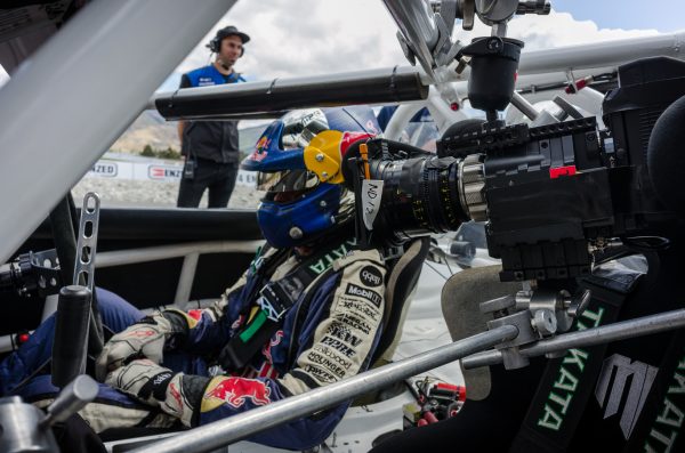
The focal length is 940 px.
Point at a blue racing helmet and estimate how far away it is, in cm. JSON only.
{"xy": [292, 178], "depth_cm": 184.6}
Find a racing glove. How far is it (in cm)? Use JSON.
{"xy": [160, 388], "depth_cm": 167.3}
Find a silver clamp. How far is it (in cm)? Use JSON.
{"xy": [533, 318], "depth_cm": 117.4}
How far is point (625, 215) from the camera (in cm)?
114.3
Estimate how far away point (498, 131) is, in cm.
118.5
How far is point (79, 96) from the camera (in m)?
0.915
